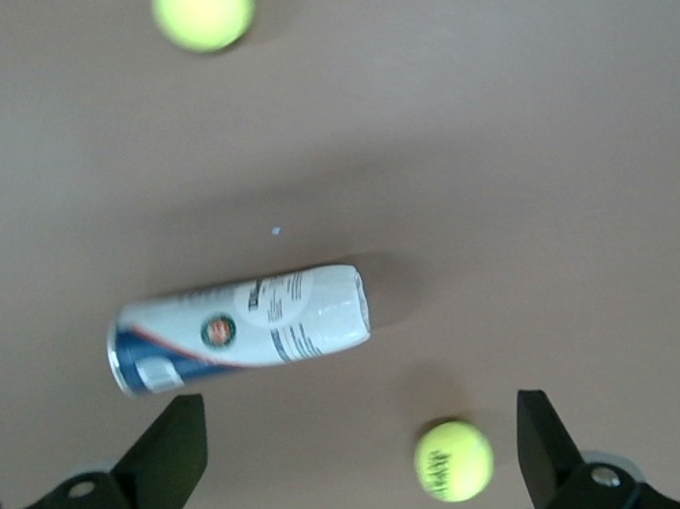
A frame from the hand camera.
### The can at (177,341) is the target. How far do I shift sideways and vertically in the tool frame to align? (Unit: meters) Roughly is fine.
0.17 m to the left / 0.08 m down

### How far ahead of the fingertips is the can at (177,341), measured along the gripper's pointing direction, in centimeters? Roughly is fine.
approximately 26 cm

